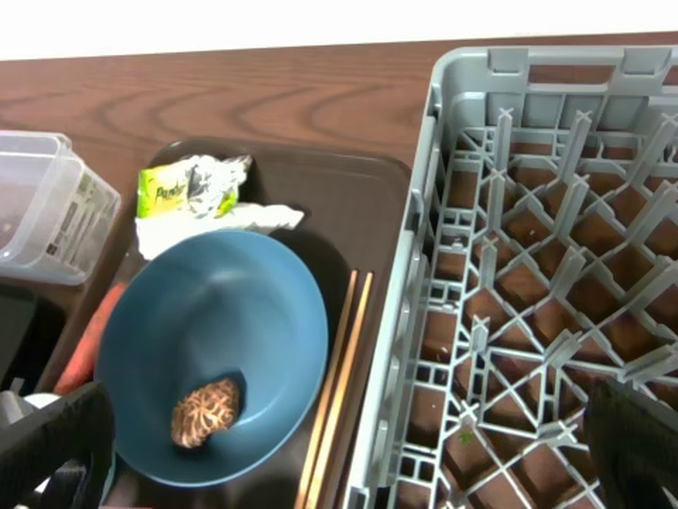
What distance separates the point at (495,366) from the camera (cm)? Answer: 33.6
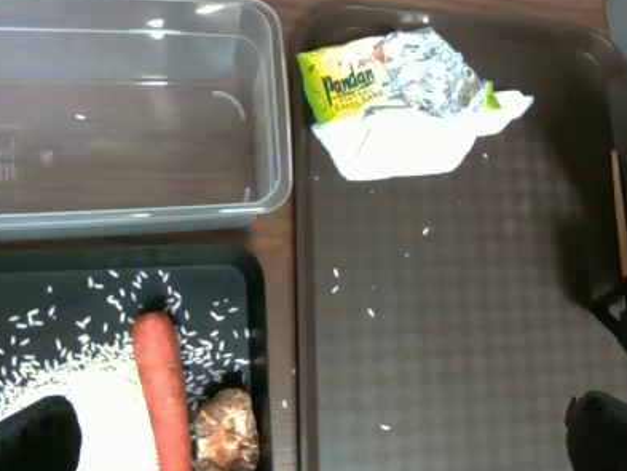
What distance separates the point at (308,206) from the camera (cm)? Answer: 39.2
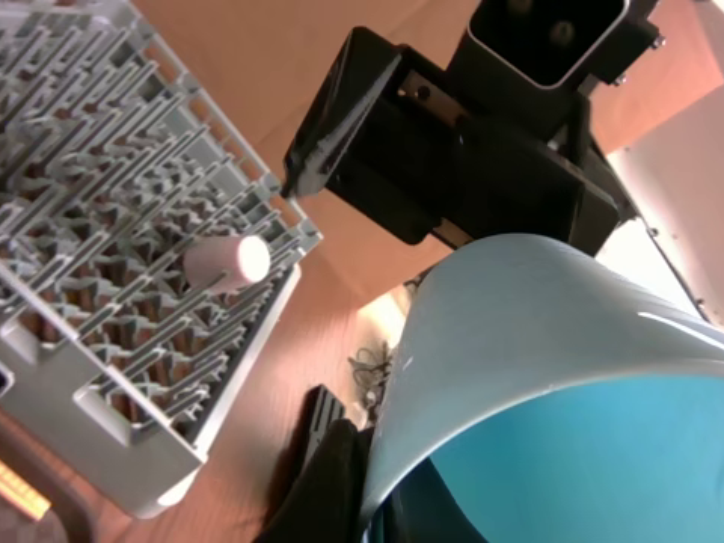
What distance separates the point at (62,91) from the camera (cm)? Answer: 56.8
